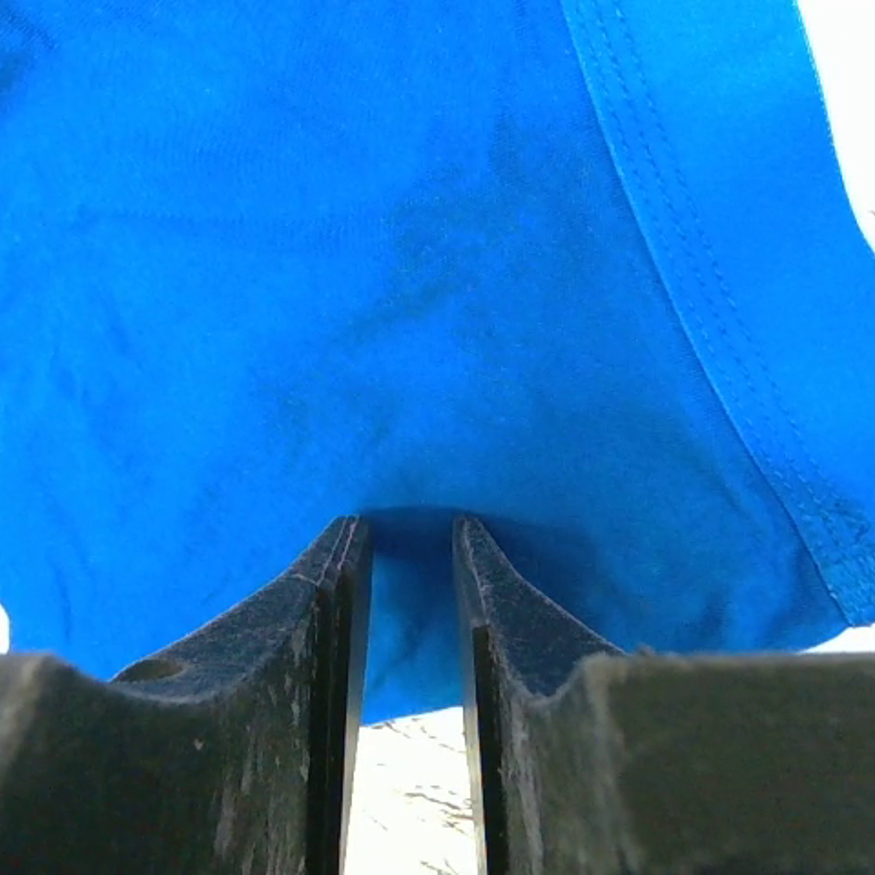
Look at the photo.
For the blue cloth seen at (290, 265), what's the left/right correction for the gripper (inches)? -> 0.9 in left
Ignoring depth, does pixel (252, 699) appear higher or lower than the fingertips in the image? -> lower
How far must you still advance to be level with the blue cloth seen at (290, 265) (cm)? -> 3.7 cm
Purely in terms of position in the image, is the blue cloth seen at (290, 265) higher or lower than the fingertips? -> higher
